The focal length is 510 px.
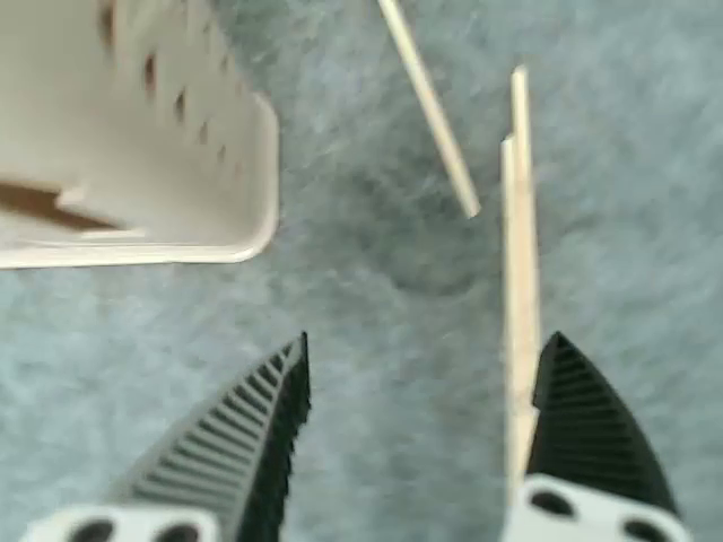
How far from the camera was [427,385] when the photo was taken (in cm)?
20.6

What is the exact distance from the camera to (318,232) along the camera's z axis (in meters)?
0.203

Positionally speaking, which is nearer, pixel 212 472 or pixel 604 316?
pixel 212 472

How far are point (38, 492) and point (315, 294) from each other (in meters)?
0.143

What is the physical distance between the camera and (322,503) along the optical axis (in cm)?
21.2

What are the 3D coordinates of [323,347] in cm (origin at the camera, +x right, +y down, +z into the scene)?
(-1.1, 3.1, 20.5)

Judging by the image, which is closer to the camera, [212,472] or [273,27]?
[212,472]

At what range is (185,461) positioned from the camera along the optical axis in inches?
3.38

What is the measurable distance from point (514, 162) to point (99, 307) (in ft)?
0.571

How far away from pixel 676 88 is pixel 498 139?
70mm

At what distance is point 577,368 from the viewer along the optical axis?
10.9 cm

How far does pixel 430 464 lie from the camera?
0.210 m

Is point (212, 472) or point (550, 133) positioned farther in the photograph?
point (550, 133)

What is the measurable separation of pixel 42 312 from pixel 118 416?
0.052m

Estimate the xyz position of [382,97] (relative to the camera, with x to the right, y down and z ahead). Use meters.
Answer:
(0.012, -0.067, 0.200)

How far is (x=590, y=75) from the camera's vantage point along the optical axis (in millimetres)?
197

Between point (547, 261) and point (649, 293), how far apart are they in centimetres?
4.1

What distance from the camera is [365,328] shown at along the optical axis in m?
0.205

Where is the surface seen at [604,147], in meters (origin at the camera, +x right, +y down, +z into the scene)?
(0.098, -0.047, 0.199)

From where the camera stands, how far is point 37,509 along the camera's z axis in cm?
21.5
